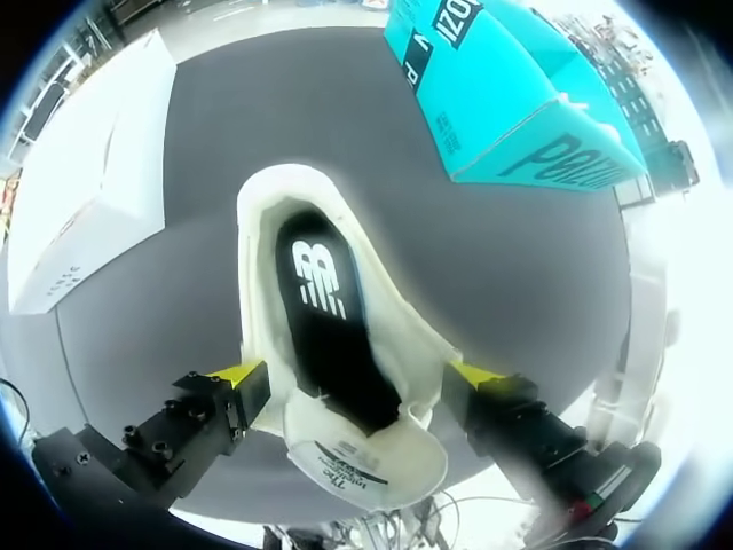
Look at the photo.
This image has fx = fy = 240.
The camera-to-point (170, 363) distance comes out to 7in.
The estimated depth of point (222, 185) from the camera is 8in.
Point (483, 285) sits 9in from the camera.
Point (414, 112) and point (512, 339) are 11in apart.
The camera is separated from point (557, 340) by 10in.
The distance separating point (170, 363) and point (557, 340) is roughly 19in.
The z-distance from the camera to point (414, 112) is 9in.
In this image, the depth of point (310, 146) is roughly 8in.
